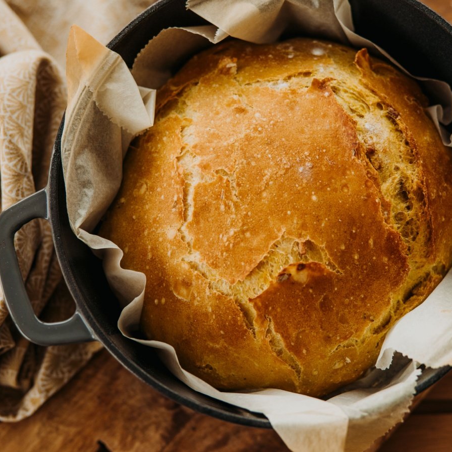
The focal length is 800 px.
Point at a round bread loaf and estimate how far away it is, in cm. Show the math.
Pixel: (286, 212)
Opposite edges: (206, 379), (363, 51)
Span in pixels = √((363 - 206)² + (379 - 51)²) = 364 px
Physical span ≈ 20.5 cm
Depth = focal length · physical span / span in pixels = 800 · 20.5 / 364 = 45.1 cm
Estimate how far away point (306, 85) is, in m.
0.47
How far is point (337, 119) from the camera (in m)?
0.44
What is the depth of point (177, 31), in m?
0.48
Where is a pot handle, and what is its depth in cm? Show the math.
Pixel: (18, 284)
Opposite edges: (8, 208), (50, 343)
Span in pixels = √((50 - 8)² + (343 - 208)²) = 141 px
Physical span ≈ 7.8 cm
Depth = focal length · physical span / span in pixels = 800 · 7.8 / 141 = 44.3 cm
